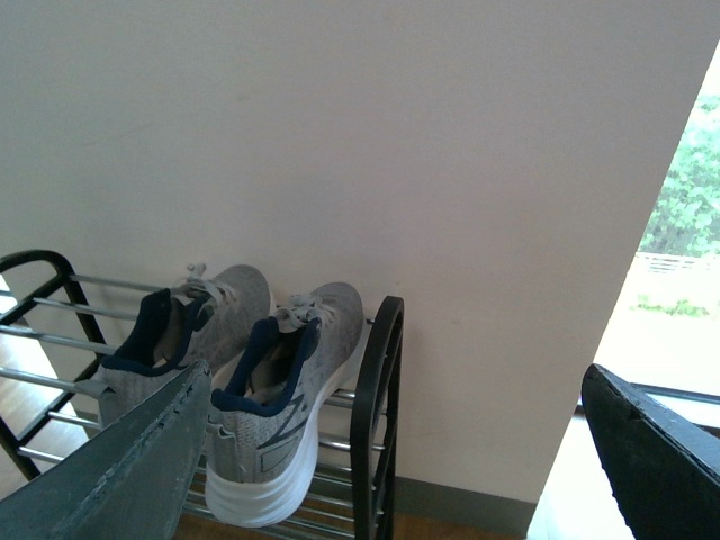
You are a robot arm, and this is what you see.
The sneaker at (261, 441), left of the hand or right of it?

Left

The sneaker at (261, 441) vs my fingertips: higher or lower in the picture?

Lower

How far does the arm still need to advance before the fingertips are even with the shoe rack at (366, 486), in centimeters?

18.8 cm

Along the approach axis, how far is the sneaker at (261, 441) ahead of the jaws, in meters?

0.122 m

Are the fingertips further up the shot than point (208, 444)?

Yes

